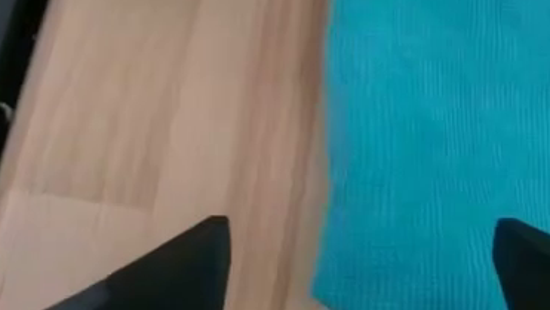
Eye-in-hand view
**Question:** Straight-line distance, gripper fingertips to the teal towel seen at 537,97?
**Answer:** 9.5 centimetres.

